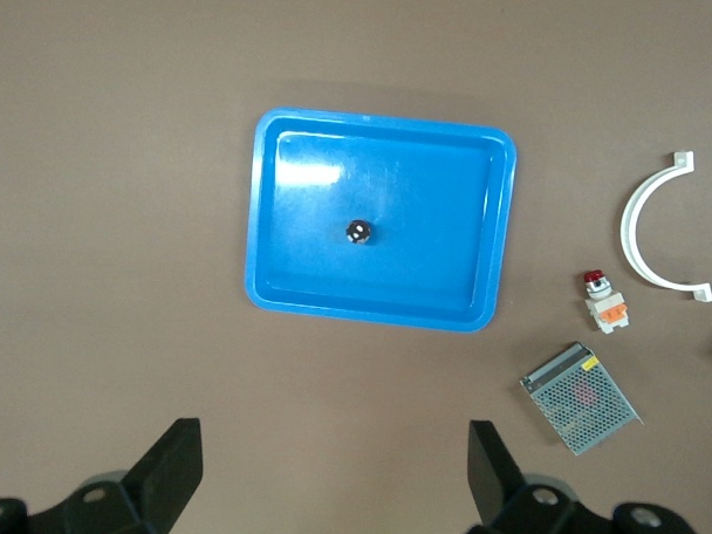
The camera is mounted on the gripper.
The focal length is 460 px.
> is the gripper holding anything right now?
No, nothing
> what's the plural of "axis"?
Axes
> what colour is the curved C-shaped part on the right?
The curved part is white.
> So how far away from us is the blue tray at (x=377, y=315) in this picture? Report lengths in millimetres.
602
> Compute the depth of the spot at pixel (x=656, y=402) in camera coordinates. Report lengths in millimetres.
622
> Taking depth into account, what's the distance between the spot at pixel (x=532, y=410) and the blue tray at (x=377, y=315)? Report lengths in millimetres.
263
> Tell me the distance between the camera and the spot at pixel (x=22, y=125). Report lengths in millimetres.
624
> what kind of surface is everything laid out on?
Everything is on a plain, smooth brownish surface.
